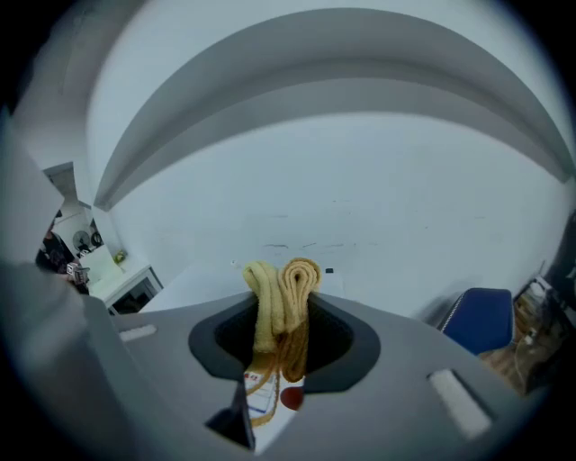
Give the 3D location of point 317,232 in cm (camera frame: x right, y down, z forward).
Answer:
(8.3, 1.6, 37.6)

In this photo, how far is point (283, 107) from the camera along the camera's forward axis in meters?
0.28

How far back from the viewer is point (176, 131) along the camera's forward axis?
36.7 cm

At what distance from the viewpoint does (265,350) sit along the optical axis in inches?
2.58

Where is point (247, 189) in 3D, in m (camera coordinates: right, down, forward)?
(-0.117, -0.110, 0.381)

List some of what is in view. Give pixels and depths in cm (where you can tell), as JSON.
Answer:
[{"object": "blue chair", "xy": [477, 320]}, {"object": "cloth", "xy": [283, 289], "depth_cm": 9.1}]

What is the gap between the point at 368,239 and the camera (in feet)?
1.14

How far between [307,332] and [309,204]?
0.31 meters

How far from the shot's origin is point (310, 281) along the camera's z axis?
9.7 centimetres

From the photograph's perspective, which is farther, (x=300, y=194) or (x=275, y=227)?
(x=275, y=227)

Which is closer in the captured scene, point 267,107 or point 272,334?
point 272,334

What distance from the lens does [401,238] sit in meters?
0.32

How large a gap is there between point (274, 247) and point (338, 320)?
37.2 centimetres

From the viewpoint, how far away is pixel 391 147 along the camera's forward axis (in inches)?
9.86

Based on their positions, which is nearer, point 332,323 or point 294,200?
point 332,323

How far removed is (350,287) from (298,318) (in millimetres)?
418

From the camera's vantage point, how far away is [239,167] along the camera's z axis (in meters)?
0.36

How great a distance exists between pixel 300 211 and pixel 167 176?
0.58 m
